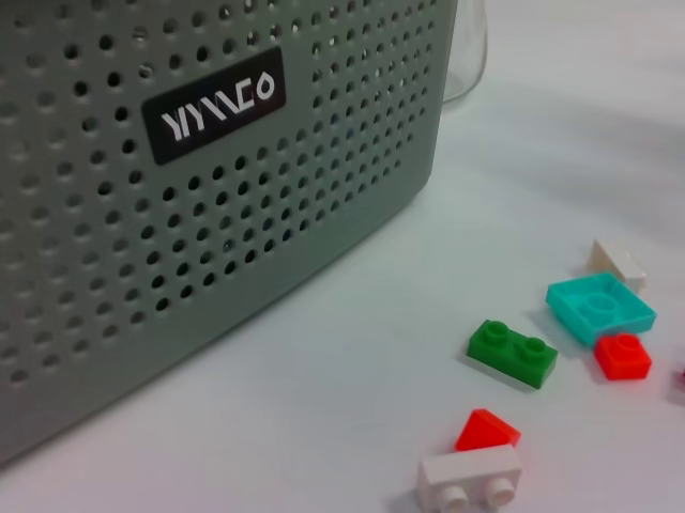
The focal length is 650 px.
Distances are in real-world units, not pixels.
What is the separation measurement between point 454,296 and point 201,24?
0.167m

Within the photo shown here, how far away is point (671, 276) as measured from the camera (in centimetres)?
31.8

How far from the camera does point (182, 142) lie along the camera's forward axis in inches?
8.29

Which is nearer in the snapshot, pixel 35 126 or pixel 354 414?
pixel 35 126

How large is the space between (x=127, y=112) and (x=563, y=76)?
0.439m

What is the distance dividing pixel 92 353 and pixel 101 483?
0.145ft

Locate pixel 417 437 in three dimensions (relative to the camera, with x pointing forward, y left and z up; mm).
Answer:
(237, -30, -64)

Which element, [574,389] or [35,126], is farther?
[574,389]

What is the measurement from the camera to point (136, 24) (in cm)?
18.3

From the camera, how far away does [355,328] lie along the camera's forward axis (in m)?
0.285

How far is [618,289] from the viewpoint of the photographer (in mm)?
289

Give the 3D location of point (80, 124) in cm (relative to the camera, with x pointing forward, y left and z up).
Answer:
(18.3, 7.1, 3.8)

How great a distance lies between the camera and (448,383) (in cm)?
25.9

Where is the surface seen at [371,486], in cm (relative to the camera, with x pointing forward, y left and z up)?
(22.1, -1.2, -7.6)

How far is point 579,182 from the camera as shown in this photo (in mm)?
394

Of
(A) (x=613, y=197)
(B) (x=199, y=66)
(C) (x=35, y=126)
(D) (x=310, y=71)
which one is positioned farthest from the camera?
(A) (x=613, y=197)

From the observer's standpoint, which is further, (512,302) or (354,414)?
(512,302)

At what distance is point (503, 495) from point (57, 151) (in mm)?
167

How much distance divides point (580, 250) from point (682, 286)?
0.049 m

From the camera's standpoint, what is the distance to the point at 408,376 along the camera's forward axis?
262 mm

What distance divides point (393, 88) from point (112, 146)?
0.472ft

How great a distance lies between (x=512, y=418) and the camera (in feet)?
0.804

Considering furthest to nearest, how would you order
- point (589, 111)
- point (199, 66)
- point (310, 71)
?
point (589, 111) > point (310, 71) > point (199, 66)
